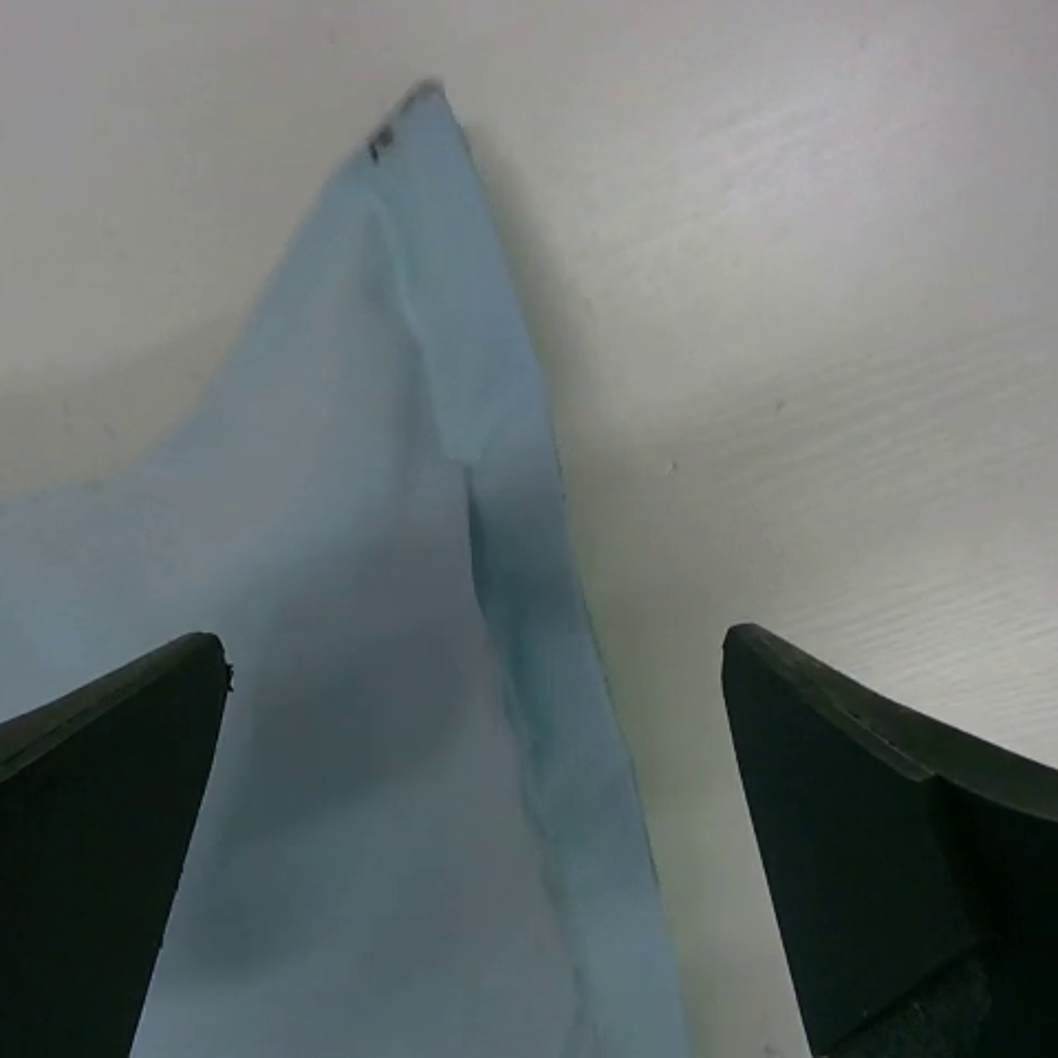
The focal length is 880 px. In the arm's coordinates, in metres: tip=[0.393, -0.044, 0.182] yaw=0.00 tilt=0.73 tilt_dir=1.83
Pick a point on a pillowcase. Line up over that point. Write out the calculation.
Pillowcase: at (347, 664)
Spot straight below the gripper: (593, 513)
Error right in the image ≈ -0.083 m
Error up in the image ≈ -0.051 m
Image right, in the arm's axes = (cos(yaw), sin(yaw)) = (cos(0.00), sin(0.00)) = (1.000, 0.000)
Image up, in the arm's axes = (-sin(yaw), cos(yaw)) = (0.000, 1.000)
Move = error right * image right + error up * image up = -0.083 * (1.000, 0.000) + (-0.051) * (0.000, 1.000) = (-0.083, -0.051) m
New position = tip + move = (0.393, -0.044) + (-0.083, -0.051) = (0.310, -0.095) m
Distance to move = sqrt((-0.083)^2 + (-0.051)^2) = 0.097 m
Lined up to begin with (within 0.02 m)? 0.097 >= 0.02, so no
